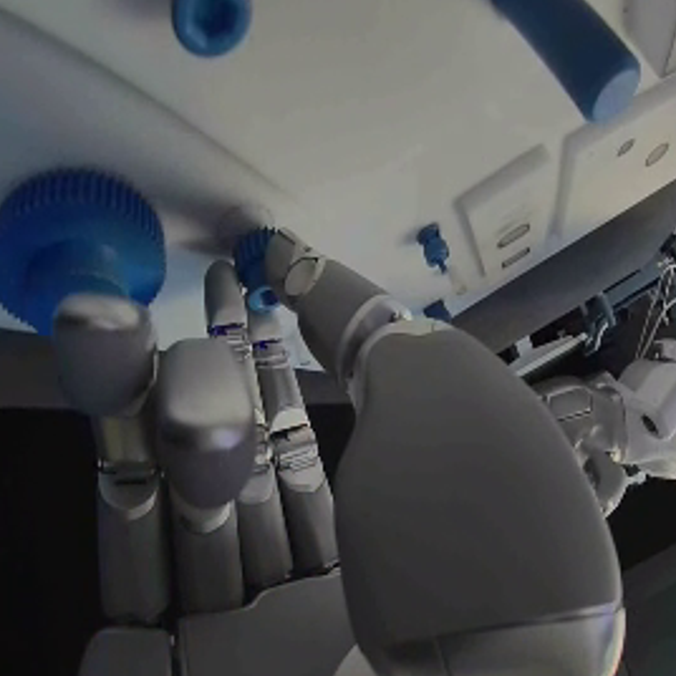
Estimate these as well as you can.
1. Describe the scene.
A grey robotic hand with jointed fingers reaches toward a white panel, with its thumb and fingertips around a small blue ridged part. A large blue gear is on the left, and other blue pegs and parts are attached to the panel. Dark areas and some mechanical parts are visible beyond the panel.
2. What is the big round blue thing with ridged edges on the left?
A blue gear.
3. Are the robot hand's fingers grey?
Yes, they are grey.
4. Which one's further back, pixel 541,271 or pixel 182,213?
pixel 541,271
